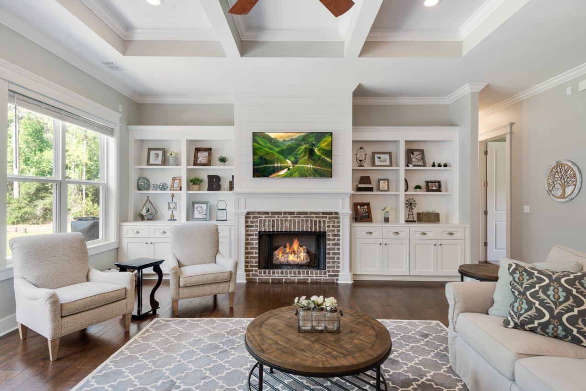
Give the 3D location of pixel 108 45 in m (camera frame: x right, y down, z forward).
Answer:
(-1.98, -1.61, 3.41)

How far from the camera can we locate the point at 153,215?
17.0 ft

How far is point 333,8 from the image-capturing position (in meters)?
2.22

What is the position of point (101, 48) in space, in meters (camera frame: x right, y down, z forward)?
(-2.11, -1.62, 3.49)

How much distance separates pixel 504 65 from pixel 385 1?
1910 millimetres

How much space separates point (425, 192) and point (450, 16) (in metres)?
2.59

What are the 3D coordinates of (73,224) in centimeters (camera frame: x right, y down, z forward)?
(-276, 36, 397)

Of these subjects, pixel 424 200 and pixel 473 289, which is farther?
pixel 424 200

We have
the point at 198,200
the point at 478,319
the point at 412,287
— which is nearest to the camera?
the point at 478,319

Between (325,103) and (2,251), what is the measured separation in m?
4.02

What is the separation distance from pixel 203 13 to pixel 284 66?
1100 mm

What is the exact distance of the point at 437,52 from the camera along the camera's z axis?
365 cm

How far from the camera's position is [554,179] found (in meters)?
4.29

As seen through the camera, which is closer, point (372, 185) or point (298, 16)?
point (298, 16)

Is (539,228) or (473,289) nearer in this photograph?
(473,289)

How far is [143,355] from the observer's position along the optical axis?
8.14ft

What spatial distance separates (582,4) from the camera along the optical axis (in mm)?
2566

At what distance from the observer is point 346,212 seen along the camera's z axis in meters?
4.66

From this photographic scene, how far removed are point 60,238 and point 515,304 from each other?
12.2ft

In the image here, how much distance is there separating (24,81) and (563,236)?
21.2ft

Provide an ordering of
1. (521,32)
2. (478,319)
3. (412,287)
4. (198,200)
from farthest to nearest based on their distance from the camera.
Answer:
(198,200) > (412,287) > (521,32) > (478,319)

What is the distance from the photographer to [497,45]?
3.34 m

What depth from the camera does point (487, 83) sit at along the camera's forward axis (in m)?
4.46
